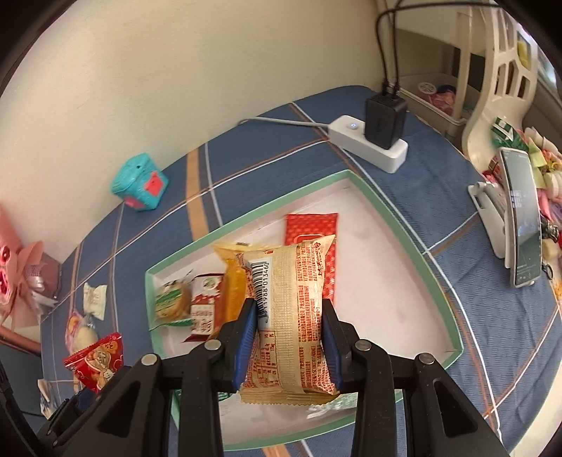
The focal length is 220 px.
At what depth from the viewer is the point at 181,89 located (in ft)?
0.930

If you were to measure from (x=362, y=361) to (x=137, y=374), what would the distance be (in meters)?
0.083

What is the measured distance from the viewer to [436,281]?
0.526ft

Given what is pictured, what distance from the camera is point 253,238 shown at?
0.260m

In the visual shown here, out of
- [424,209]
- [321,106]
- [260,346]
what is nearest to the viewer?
[260,346]

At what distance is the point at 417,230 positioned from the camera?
0.695 ft

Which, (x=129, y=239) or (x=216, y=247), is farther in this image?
(x=129, y=239)

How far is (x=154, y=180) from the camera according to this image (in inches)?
12.85

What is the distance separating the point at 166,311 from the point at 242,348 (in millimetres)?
176

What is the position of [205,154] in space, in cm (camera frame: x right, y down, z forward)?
(-15.5, -18.0, 37.2)

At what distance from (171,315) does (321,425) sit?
0.191 meters

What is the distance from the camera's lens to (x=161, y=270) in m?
0.255

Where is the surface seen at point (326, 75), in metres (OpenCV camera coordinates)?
(0.091, -0.376, 0.357)

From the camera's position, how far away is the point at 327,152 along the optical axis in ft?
0.973

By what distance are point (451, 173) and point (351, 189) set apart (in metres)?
0.166

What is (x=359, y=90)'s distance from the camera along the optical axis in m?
0.374

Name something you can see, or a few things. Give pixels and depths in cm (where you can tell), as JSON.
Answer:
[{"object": "black charger", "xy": [376, 136], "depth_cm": 23.4}, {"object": "tan snack packet", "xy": [293, 316], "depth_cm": 10.2}, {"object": "stand", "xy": [490, 225]}, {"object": "tray", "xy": [411, 248], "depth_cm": 18.5}]

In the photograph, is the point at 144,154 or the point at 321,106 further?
the point at 321,106
